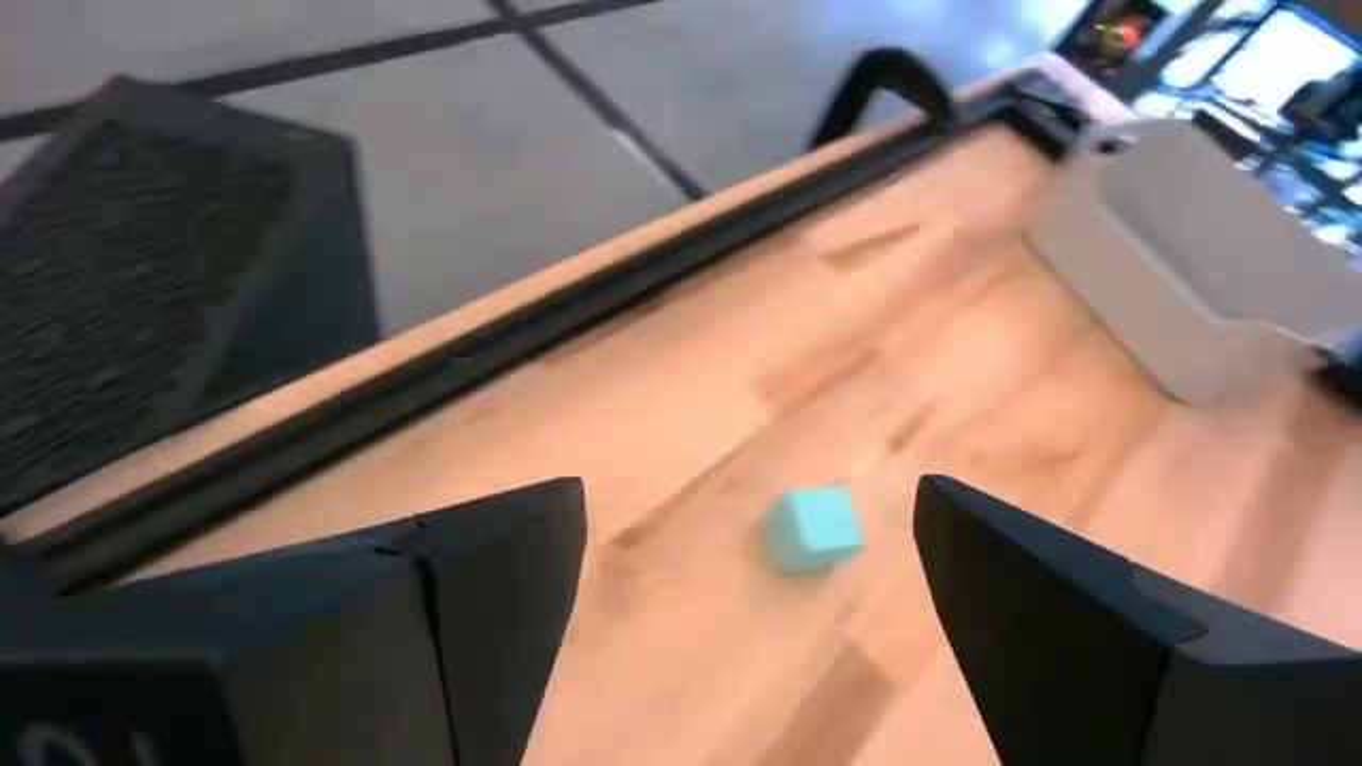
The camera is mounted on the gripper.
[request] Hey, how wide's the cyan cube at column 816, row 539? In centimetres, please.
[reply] 4.0
